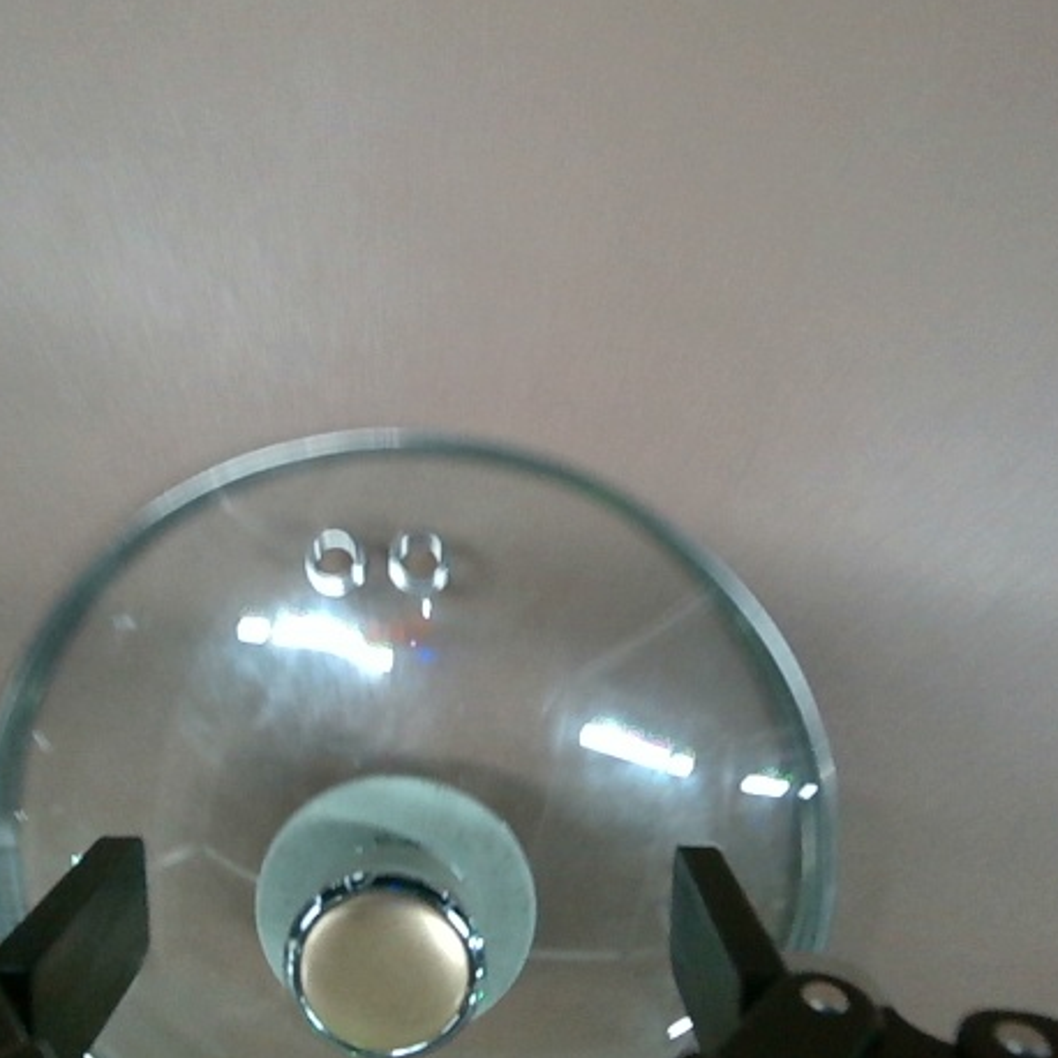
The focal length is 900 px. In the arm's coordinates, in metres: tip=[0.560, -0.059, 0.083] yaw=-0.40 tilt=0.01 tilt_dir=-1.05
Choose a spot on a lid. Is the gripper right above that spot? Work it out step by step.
Lid: pixel (410, 696)
Where the gripper would land: (423, 790)
Error right in the image ≈ -0.005 m
Error up in the image ≈ 0.015 m
Image right, in the arm's axes = (cos(yaw), sin(yaw)) = (cos(-0.40), sin(-0.40)) = (0.921, -0.389)
Image up, in the arm's axes = (-sin(yaw), cos(yaw)) = (0.389, 0.921)
Move = error right × image right + error up × image up = -0.005 × (0.921, -0.389) + 0.015 × (0.389, 0.921) = (0.001, 0.016) m
Target = tip + move = (0.560, -0.059) + (0.001, 0.016) = (0.561, -0.043) m
Length of the move = √(0.001² + 0.016²) = 0.016 m
Lined up (within 0.02 m)? 0.016 < 0.02, so yes
